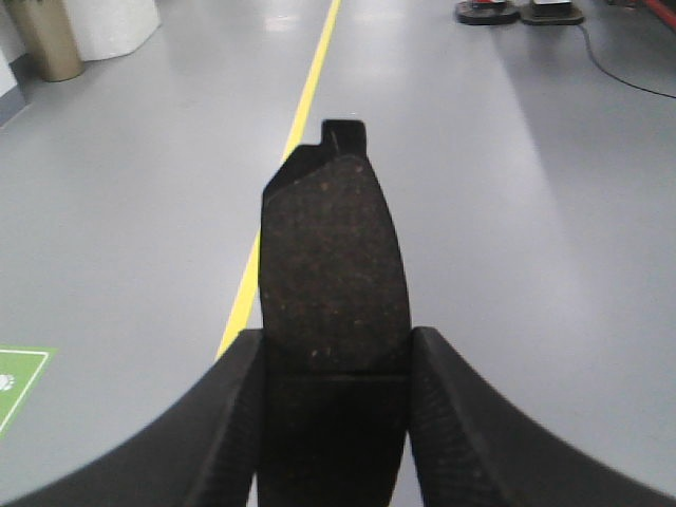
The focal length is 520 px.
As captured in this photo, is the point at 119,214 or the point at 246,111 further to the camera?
the point at 246,111

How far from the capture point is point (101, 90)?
9.481 ft

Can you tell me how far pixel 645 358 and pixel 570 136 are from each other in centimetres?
116.5

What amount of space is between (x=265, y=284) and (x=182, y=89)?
2.94 metres

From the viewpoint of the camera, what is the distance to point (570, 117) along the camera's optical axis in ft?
7.73

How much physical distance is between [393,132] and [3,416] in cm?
174.5

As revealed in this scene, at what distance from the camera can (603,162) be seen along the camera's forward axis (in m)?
2.06

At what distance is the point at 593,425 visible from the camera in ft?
3.96

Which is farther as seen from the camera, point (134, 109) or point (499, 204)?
point (134, 109)

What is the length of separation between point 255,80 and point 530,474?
116.64 inches

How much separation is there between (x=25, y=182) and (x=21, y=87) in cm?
117.2

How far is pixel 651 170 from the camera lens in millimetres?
2004

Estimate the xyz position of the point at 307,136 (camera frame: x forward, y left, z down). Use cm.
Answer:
(230.9, 13.2, -44.7)

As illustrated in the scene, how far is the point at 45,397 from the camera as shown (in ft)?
4.39

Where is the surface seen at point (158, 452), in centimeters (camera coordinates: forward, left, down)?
(7.8, 2.6, 3.2)

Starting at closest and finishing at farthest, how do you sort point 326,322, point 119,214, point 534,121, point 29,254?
1. point 326,322
2. point 29,254
3. point 119,214
4. point 534,121

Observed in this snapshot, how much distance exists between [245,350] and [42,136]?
2.79m

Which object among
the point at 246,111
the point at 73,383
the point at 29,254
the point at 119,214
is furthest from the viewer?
the point at 246,111

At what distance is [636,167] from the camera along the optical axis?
6.654 feet

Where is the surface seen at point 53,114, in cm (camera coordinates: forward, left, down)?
(268.8, 145.7, -63.0)

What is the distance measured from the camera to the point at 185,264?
1700 mm

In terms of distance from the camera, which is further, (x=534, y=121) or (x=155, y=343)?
(x=534, y=121)

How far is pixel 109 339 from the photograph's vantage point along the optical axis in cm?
147.2
